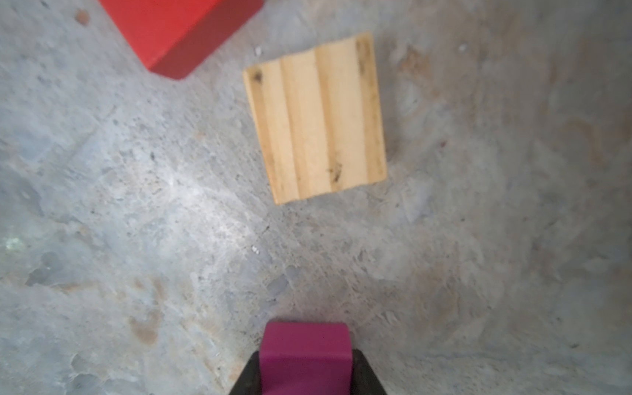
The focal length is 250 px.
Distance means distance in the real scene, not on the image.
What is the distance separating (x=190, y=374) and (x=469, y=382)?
112 millimetres

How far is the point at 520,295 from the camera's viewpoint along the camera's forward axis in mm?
86

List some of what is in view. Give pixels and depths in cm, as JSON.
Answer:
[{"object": "tan cube", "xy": [316, 119], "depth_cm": 6.1}, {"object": "magenta cube", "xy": [305, 371], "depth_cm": 7.7}, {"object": "red cube", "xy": [179, 23], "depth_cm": 5.5}]

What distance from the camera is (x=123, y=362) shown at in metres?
0.093

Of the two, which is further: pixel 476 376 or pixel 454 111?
pixel 476 376

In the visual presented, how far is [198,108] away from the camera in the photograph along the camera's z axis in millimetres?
72

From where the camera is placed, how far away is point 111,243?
82mm

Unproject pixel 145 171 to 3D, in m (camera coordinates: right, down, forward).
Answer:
(-0.053, -0.007, 0.076)

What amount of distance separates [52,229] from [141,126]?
49 millimetres

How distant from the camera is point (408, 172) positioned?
77mm

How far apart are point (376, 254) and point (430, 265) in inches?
0.73

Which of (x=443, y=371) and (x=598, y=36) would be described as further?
(x=443, y=371)

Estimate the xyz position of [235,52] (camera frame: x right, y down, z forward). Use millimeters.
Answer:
(-22, -35, 69)

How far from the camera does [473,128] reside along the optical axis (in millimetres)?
74

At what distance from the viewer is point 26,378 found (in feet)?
0.313

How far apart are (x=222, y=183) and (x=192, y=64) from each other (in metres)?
0.030

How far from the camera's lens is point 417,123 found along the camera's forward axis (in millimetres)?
74

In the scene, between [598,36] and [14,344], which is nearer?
[598,36]
